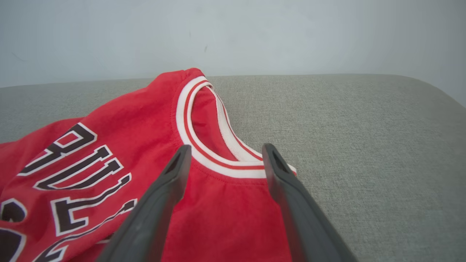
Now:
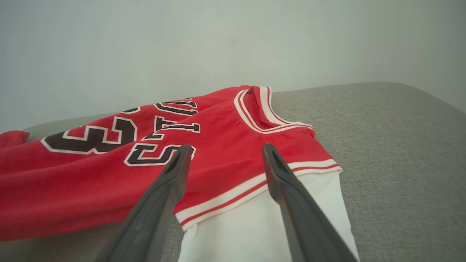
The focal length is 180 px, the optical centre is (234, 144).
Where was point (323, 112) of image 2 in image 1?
[334, 119]
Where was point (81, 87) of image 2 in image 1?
[37, 43]
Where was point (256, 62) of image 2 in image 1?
[256, 31]
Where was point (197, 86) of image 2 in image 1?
[181, 54]
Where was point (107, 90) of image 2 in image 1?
[69, 49]
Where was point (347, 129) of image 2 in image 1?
[364, 152]
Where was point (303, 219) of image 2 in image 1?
on the gripper
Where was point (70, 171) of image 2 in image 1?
out of view
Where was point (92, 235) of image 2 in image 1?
out of view
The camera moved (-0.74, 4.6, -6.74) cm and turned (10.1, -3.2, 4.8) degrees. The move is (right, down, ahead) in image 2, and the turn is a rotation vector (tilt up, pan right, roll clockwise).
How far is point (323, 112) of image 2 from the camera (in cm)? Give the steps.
Same point in image 1: (334, 119)
Lens distortion: small
Without the rotation = (334, 119) rotated by (-10.1, 3.2, -4.8) degrees = (345, 142)
Disparity in y = 142 - 112 = 30 px
Pixels from centre = 142 - 144 = -2 px
Depth = (focal length * move down - pixels from centre * move ahead) / disparity = (180 * 4.6 - (-2) * (-6.74)) / 30 = (828 - 13.48) / 30 = 814.52 / 30 = 27.2 cm
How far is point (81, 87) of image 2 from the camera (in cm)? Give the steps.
Same point in image 1: (37, 43)
Lens distortion: too large to triangulate
Estimated depth: about 56.4 cm
